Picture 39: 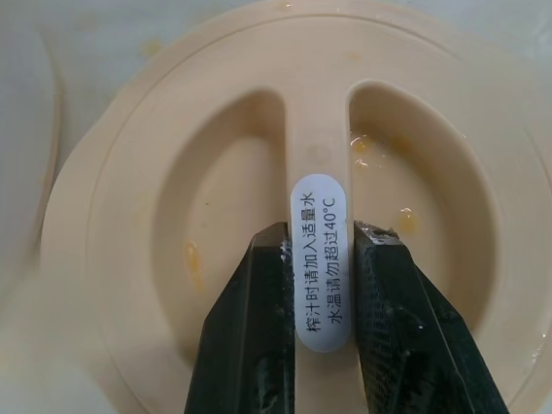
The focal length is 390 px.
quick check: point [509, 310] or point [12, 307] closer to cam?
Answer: point [509, 310]
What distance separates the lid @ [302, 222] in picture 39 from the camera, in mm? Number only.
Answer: 88
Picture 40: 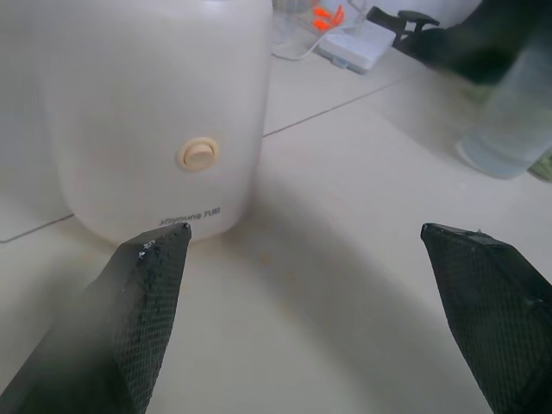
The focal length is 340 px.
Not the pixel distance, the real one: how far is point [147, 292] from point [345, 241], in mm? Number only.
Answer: 207
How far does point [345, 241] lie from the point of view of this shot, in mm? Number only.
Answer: 259
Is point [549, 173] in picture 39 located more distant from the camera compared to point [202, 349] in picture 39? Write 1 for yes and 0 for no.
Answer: 1
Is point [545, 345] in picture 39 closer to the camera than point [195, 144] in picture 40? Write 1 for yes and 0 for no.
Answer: 1
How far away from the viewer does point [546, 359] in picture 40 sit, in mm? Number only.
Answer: 56
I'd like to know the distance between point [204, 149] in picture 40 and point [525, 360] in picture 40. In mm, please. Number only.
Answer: 153
